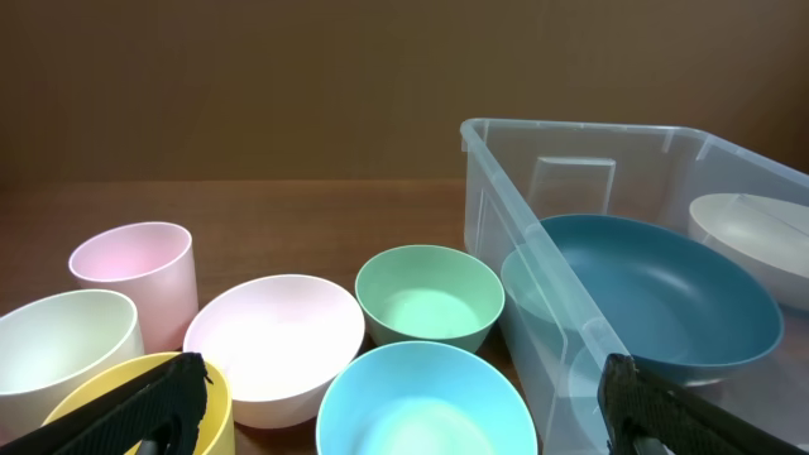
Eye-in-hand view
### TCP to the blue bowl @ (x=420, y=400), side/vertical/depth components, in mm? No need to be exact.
Right: 10 millimetres, down: 155 millimetres and forward: 128 millimetres

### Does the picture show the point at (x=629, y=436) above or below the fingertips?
Below

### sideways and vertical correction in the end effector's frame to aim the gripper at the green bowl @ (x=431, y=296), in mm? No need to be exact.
Right: 24 millimetres and down: 153 millimetres

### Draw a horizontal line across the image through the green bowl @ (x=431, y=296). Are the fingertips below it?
Yes

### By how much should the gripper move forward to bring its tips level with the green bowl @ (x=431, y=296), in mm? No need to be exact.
~246 millimetres

